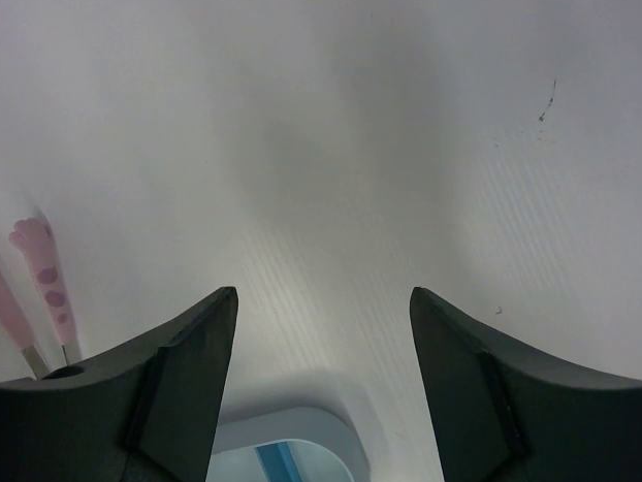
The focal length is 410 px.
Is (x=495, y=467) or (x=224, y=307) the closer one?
(x=495, y=467)

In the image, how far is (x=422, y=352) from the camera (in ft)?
0.439

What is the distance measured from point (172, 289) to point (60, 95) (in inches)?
6.08

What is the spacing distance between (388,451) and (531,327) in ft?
0.444

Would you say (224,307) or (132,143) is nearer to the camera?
(224,307)

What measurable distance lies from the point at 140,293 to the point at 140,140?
111mm

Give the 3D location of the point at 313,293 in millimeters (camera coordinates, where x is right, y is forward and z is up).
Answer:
(-5, 277, -36)

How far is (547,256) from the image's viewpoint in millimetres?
245

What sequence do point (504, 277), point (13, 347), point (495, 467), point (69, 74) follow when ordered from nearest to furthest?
1. point (495, 467)
2. point (504, 277)
3. point (69, 74)
4. point (13, 347)

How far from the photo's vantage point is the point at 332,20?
23.9 cm

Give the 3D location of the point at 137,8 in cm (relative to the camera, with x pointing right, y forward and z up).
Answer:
(-11.7, 25.8, 14.8)

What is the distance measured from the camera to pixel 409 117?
0.243m

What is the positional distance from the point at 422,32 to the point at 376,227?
0.386 feet

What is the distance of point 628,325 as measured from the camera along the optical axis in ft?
0.800

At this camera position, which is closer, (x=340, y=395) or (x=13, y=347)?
(x=340, y=395)

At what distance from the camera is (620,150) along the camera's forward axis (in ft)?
0.740

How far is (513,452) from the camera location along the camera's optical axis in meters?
0.069

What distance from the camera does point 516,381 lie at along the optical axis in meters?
0.069

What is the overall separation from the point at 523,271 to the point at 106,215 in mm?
287

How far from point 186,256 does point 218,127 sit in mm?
93

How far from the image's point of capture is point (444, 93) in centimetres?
23.7

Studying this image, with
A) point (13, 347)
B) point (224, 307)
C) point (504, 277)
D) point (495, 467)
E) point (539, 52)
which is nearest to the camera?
point (495, 467)

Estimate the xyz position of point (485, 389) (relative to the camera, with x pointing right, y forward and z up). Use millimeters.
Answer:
(33, 81, -30)
